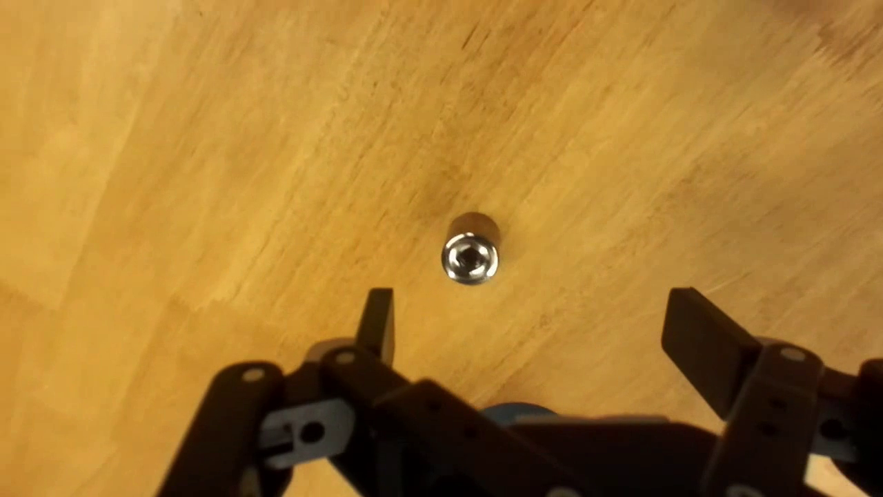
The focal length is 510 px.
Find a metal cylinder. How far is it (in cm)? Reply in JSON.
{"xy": [470, 256], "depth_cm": 23.0}
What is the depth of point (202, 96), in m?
0.25
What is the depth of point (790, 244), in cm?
23.6
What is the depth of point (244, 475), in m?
0.08
